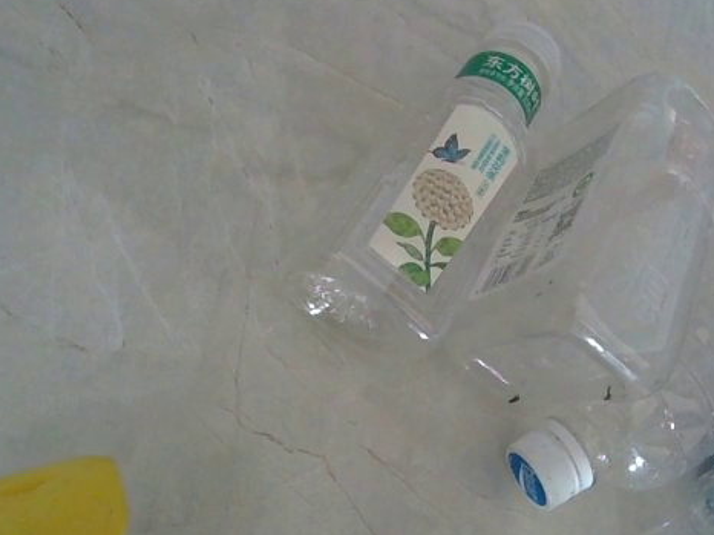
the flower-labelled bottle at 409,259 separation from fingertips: 4 in
